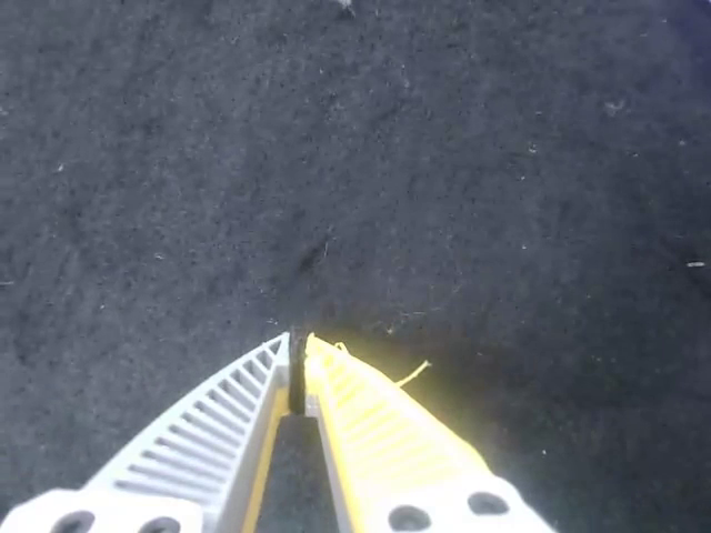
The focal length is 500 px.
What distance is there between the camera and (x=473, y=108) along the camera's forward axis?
0.138 meters

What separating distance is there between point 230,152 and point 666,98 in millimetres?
118

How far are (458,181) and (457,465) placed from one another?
77 mm

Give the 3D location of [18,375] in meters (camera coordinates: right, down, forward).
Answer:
(-0.088, 0.031, 0.137)

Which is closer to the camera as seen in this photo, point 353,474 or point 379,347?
point 353,474

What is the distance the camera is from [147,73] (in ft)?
0.479

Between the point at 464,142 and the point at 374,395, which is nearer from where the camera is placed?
the point at 374,395

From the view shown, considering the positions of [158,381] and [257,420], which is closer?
[257,420]

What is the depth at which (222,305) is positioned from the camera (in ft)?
0.446

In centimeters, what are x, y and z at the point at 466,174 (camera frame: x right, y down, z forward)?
(3.3, -2.3, 13.6)

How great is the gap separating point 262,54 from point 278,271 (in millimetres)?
62

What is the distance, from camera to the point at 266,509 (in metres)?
0.128

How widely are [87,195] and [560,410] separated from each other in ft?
0.457

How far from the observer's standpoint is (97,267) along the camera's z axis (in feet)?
0.458

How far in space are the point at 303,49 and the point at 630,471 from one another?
0.140 meters

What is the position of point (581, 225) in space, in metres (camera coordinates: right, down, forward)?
(0.062, -0.009, 0.132)

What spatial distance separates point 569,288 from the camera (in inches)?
5.15

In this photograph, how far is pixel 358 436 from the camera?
92 millimetres

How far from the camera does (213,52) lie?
5.72 inches

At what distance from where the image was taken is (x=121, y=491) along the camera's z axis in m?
0.078

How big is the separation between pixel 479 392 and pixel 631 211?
0.061 m
